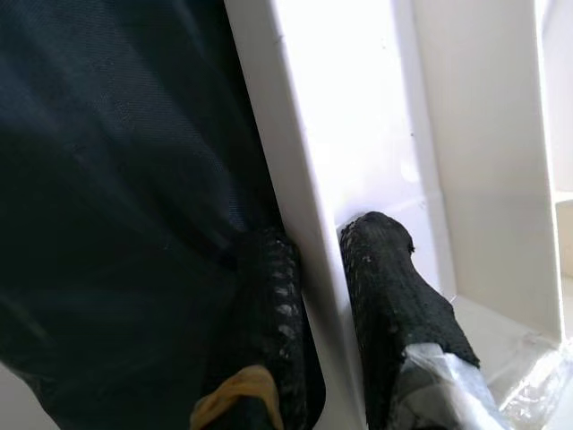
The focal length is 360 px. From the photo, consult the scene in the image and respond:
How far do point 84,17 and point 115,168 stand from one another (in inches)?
1.36

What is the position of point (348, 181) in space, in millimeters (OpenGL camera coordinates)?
(18, 9, -107)

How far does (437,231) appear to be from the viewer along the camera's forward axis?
0.413 ft

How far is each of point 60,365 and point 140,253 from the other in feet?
0.132

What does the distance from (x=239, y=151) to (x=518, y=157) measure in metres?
0.081

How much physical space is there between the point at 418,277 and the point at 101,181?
0.254 ft

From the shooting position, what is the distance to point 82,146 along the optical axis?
87mm

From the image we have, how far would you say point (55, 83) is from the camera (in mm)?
83

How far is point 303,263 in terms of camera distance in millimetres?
87

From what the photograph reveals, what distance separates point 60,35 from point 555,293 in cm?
15.0

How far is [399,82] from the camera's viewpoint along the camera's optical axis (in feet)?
0.373

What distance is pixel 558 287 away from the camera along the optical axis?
4.28 inches

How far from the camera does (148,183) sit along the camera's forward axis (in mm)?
94

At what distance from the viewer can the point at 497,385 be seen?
0.109 metres

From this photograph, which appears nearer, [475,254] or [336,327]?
[336,327]

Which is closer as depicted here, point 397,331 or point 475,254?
point 397,331

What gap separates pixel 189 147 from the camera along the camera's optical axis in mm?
94

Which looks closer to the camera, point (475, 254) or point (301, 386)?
point (301, 386)

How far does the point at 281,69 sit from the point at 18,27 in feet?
0.193

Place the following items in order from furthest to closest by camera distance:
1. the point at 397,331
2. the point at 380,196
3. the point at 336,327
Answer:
the point at 380,196 > the point at 336,327 > the point at 397,331

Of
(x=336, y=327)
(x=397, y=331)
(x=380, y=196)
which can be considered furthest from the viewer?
(x=380, y=196)

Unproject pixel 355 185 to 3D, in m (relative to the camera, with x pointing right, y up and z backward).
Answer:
(0.021, 0.007, -0.108)

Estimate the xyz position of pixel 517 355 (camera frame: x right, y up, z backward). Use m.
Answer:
(0.074, -0.046, -0.115)
